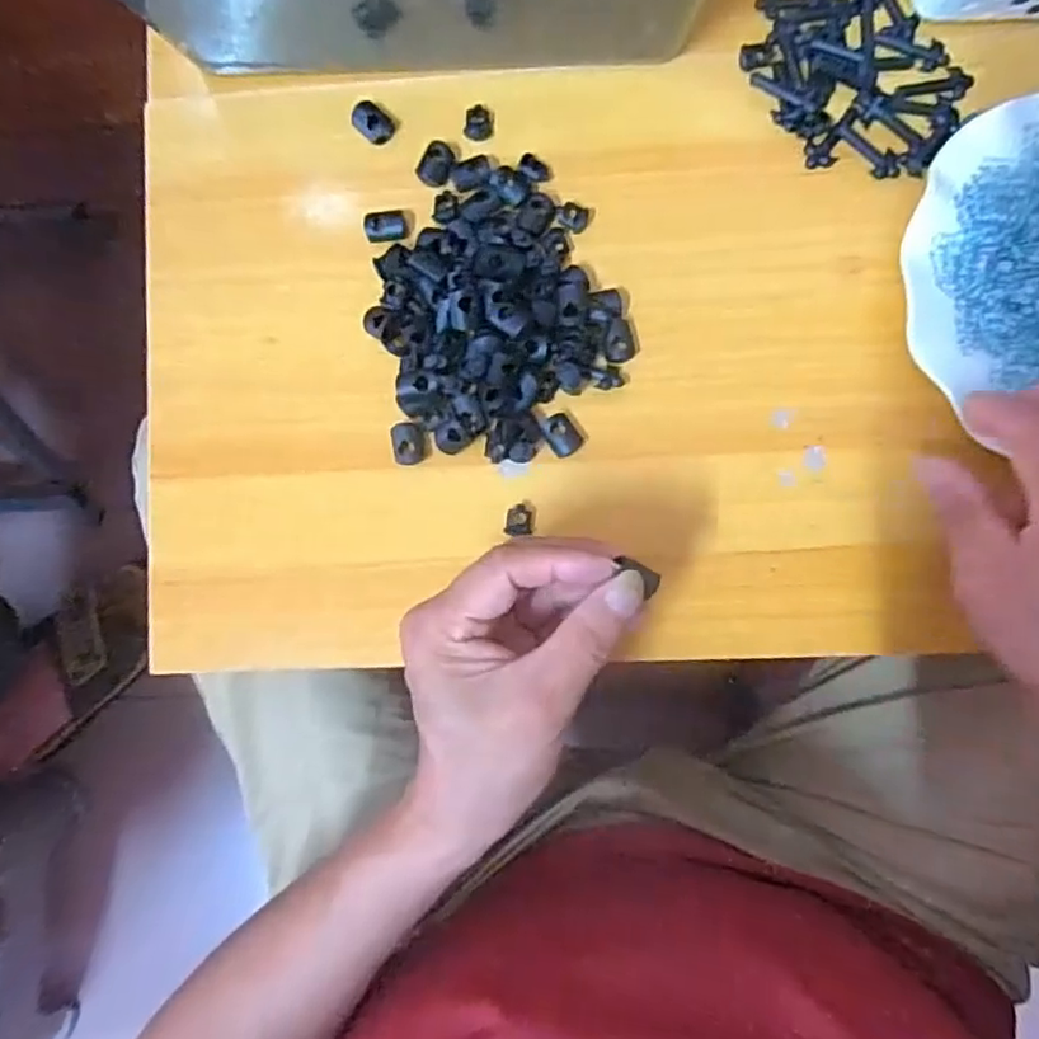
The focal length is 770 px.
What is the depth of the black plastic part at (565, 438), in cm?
37.6
